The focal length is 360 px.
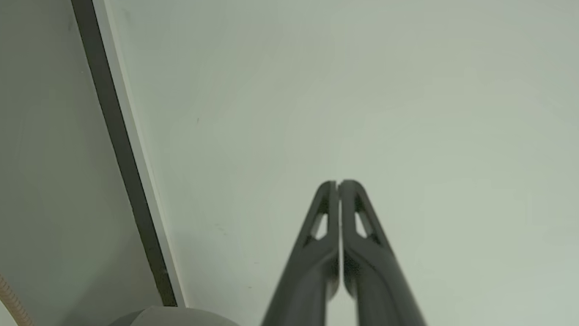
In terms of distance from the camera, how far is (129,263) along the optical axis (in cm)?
89.5

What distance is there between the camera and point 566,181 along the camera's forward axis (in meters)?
0.713

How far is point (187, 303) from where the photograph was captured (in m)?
1.045

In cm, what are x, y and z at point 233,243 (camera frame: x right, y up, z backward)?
(-13.6, -20.2, -91.7)

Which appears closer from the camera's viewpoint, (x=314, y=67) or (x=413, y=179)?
(x=314, y=67)

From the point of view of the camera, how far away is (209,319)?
28.52 inches

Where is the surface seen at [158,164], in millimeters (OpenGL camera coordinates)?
(-289, -3, -836)

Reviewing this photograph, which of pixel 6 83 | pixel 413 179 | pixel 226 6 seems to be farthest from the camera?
pixel 413 179

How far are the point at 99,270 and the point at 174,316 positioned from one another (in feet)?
0.661

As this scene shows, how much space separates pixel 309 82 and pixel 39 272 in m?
0.576

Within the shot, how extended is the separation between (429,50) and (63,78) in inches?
26.30

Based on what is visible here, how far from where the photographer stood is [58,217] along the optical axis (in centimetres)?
67.8

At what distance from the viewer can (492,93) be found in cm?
65.5

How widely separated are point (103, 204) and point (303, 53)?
0.527m

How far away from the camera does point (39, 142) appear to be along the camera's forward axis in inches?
24.87

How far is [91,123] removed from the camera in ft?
2.476

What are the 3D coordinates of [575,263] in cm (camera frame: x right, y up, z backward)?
(71.7, -25.3, -80.3)

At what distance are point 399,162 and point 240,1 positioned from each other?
17.54 inches

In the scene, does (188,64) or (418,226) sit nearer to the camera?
(188,64)

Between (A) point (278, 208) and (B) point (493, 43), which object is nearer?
(B) point (493, 43)

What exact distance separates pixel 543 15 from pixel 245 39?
1.780 ft

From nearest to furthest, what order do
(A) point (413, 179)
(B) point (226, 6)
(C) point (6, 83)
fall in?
(C) point (6, 83)
(B) point (226, 6)
(A) point (413, 179)

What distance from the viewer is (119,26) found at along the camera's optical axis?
701 millimetres
